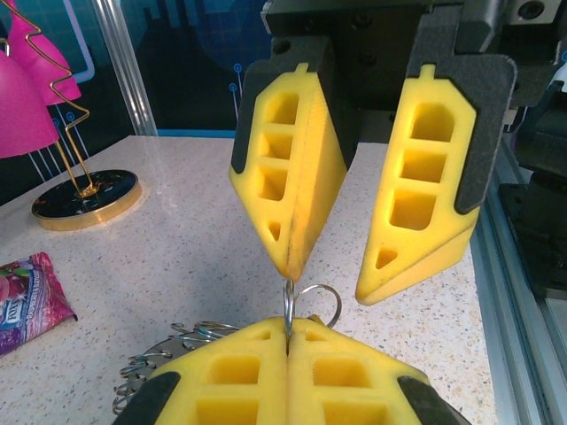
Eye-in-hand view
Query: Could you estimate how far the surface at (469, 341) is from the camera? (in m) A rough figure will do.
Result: 0.28 m
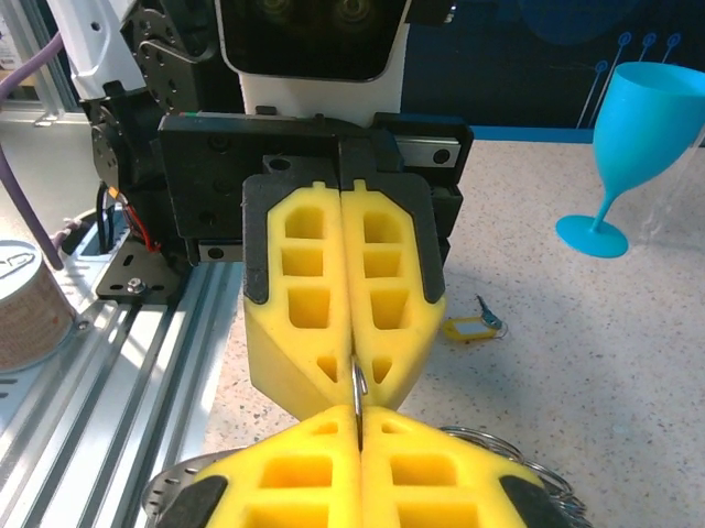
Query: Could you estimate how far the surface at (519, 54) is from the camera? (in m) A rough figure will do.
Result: 0.63 m
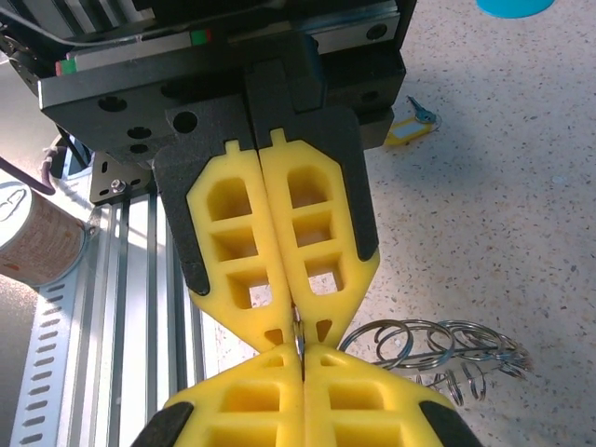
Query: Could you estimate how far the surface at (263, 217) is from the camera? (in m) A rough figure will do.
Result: 0.09 m
